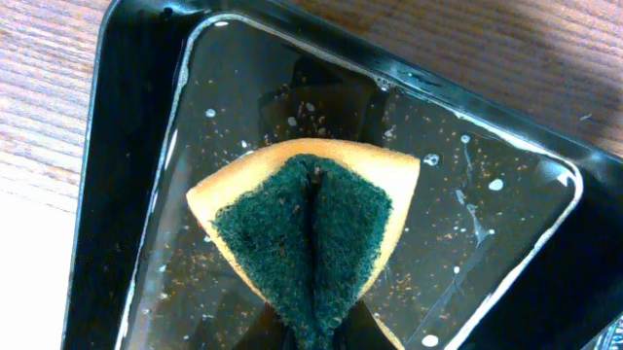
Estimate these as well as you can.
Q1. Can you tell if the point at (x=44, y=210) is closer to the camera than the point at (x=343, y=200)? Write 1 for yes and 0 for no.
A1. 0

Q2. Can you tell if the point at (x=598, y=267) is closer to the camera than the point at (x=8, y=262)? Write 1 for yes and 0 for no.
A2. 1

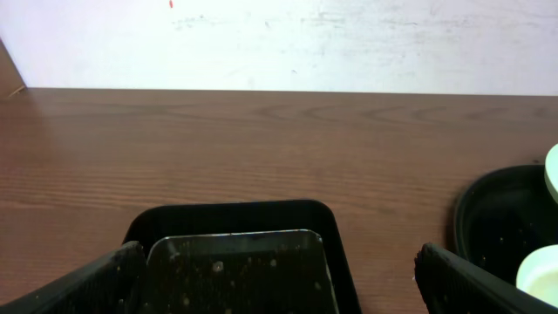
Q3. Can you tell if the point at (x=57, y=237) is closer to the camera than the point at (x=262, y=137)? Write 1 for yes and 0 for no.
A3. 1

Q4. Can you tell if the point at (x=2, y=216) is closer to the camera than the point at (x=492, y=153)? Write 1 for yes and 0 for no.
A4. 1

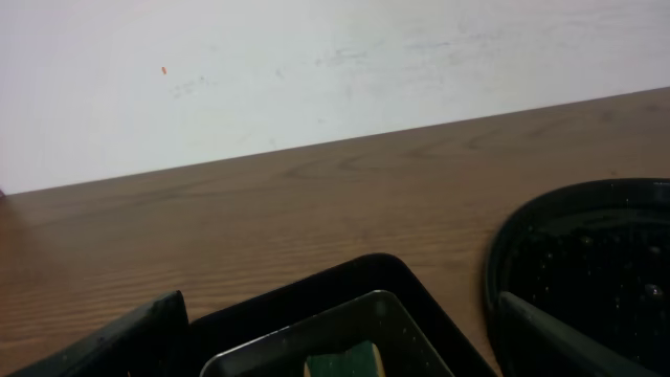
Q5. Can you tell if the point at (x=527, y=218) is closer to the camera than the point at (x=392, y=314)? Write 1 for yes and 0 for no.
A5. 0

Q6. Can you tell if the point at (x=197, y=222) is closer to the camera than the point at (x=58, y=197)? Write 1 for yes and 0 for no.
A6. 1

